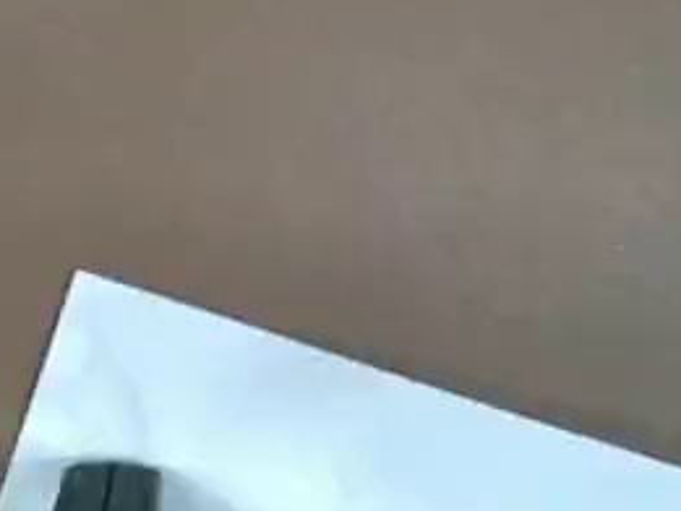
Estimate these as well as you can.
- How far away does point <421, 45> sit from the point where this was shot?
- ~16 centimetres.
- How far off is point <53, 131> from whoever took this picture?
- ~15 centimetres.
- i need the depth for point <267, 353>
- ~16 centimetres.
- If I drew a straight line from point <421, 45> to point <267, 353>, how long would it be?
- ~5 centimetres.
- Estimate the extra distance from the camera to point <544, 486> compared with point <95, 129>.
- ~2 centimetres.
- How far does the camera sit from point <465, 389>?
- ~17 centimetres.
